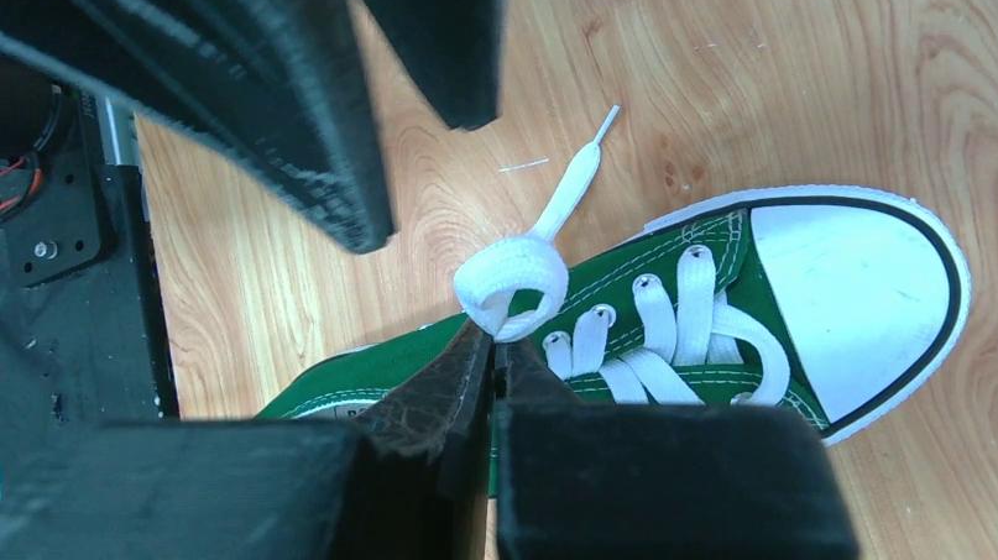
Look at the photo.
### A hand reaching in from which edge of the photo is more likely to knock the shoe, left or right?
right

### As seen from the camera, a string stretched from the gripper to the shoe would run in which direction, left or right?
right

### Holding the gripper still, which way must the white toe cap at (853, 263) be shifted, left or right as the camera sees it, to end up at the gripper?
left

